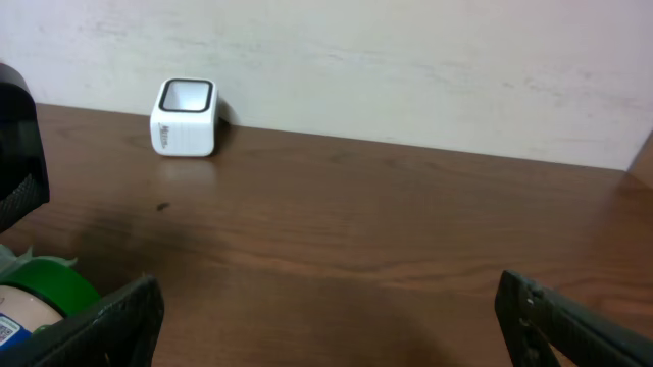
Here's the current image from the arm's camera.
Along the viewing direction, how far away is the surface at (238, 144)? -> The surface at (238, 144) appears at a camera distance of 54.3 cm.
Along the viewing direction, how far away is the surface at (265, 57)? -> The surface at (265, 57) appears at a camera distance of 53.4 cm.
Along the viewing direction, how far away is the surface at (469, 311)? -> The surface at (469, 311) appears at a camera distance of 30.2 cm.
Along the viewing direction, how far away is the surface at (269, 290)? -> The surface at (269, 290) appears at a camera distance of 30.0 cm.
